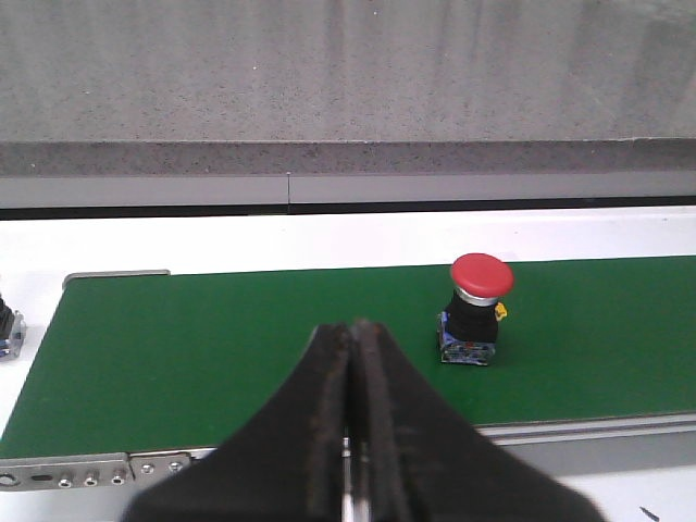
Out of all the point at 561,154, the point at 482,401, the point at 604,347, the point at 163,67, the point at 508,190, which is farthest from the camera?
the point at 163,67

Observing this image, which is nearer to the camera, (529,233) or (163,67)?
(529,233)

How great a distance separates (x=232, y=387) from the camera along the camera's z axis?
34.3cm

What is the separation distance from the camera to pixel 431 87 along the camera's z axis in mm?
653

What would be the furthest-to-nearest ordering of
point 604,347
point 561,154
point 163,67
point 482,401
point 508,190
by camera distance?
point 163,67 → point 508,190 → point 561,154 → point 604,347 → point 482,401

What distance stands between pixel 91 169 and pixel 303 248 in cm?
22.5

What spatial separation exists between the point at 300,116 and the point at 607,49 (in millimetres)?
509

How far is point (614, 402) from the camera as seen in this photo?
1.132 ft

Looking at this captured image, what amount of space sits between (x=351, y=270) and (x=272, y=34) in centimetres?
47.6

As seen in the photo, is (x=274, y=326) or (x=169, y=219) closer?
(x=274, y=326)

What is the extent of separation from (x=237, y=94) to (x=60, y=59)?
9.34 inches

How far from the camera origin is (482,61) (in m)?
0.73

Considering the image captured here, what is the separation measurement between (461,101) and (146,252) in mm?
389

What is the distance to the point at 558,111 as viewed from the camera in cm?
61.9

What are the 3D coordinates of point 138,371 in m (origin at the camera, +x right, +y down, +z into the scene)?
(-0.137, 0.087, 0.350)

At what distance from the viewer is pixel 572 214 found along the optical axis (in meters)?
0.63

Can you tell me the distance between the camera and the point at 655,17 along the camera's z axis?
94.9 centimetres

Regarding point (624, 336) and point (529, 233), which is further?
point (529, 233)

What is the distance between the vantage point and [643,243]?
590 mm

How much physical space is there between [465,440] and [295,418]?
24 mm

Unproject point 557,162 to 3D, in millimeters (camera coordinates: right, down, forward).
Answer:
(226, -81, 582)

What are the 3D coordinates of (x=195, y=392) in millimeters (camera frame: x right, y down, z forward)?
(-97, 98, 340)

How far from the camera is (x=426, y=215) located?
2.004 feet
